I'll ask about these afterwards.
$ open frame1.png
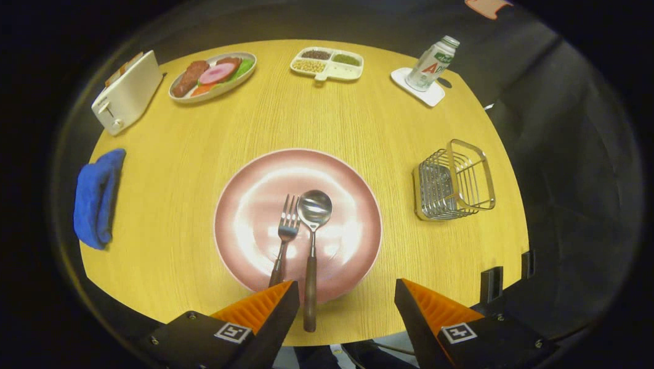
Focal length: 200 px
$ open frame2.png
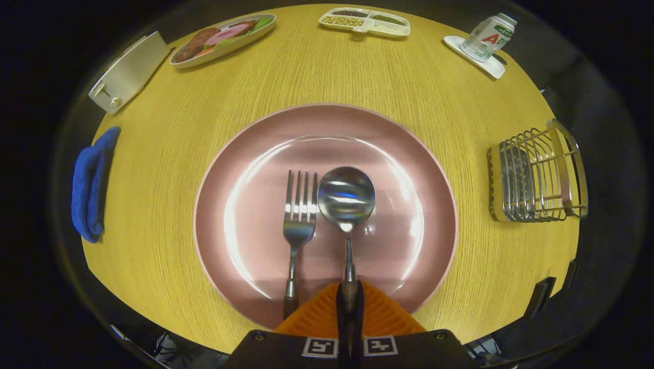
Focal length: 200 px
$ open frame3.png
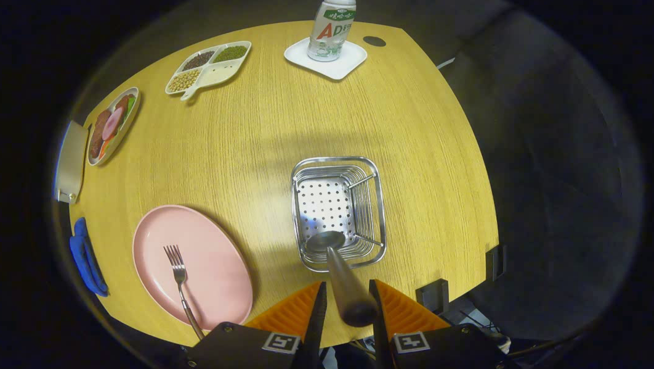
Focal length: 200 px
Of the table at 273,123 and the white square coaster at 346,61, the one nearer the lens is the table.
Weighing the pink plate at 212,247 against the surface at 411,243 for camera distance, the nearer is the pink plate at 212,247.
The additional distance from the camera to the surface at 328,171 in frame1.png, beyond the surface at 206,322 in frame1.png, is 7.9 in.
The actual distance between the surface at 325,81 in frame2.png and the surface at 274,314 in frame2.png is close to 10.2 in.
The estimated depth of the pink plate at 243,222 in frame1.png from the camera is 9.0 in.
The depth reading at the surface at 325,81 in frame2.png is 7.9 in.
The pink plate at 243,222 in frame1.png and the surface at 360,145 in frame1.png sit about 8.5 in from each other.
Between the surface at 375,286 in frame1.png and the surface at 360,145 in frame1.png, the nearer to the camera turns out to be the surface at 375,286 in frame1.png.
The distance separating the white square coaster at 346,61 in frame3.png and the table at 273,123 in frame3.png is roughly 8.2 in.
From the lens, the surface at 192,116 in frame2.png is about 7.4 in away.
